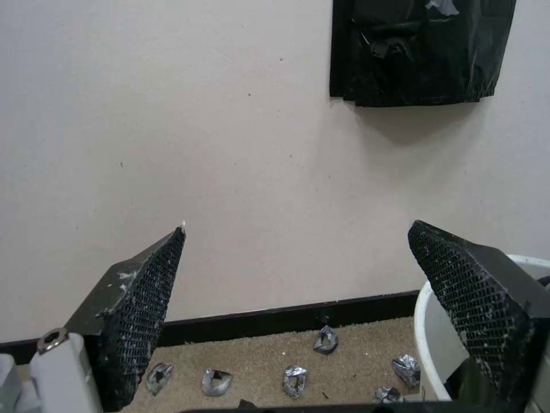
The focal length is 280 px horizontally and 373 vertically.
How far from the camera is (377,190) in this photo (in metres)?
0.587

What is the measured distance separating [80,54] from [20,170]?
0.222m

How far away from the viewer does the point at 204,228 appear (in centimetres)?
59.7

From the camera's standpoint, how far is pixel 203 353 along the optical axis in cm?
66.1

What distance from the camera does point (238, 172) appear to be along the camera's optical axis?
563 mm

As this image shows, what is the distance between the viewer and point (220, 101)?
51.9 centimetres

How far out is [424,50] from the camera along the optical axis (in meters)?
0.436

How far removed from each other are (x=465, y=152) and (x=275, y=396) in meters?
0.539

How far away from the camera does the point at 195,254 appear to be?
61.6 cm

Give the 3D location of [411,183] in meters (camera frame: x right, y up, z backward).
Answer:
(0.288, 0.040, -0.585)

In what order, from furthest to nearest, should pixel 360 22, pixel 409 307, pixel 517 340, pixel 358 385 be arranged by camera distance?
pixel 409 307 → pixel 358 385 → pixel 360 22 → pixel 517 340

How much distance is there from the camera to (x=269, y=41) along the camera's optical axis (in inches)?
19.36

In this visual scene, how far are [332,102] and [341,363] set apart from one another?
0.413m

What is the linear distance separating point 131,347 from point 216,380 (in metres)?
0.576

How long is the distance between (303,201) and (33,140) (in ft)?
1.739

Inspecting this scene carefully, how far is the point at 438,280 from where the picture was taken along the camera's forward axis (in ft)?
0.342

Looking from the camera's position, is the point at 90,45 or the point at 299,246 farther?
the point at 299,246

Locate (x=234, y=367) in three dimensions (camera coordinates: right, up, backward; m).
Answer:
(-0.090, -0.266, -0.624)

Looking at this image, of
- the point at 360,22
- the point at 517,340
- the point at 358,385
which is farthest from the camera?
the point at 358,385

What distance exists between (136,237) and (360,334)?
535 millimetres

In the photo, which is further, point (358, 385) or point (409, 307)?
point (409, 307)

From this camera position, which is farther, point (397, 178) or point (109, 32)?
point (397, 178)

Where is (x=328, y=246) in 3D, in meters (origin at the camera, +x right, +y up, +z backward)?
(0.122, -0.062, -0.624)
